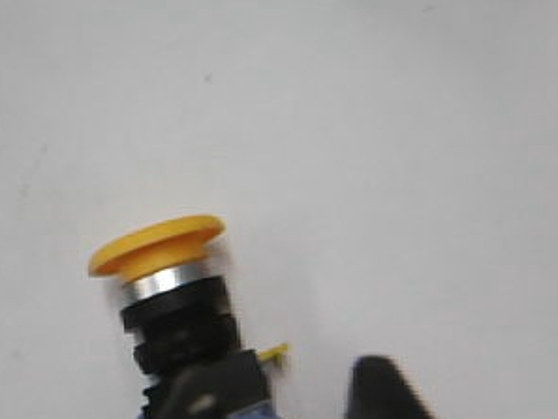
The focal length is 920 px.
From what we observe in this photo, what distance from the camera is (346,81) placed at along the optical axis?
271mm

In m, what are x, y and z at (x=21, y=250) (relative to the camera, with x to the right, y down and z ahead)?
(-0.072, 0.011, 0.260)

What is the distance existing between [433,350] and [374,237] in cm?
3.5

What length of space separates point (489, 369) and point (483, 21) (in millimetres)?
102

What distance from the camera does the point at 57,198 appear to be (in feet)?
0.863

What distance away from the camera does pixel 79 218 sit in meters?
0.262

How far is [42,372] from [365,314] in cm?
8.9

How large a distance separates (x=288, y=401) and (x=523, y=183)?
3.58 inches

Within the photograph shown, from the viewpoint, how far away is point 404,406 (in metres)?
0.100

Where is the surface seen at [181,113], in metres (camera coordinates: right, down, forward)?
(-0.028, -0.028, 0.268)

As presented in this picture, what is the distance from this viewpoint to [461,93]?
0.887 ft

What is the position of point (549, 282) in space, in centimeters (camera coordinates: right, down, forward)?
(7.6, 2.0, 26.0)

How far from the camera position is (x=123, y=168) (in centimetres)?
26.5

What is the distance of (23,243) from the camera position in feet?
0.854

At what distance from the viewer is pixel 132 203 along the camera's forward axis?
26.3cm

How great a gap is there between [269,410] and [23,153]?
4.10 inches

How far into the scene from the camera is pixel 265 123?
0.268 meters

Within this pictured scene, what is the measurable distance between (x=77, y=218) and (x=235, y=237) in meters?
0.045
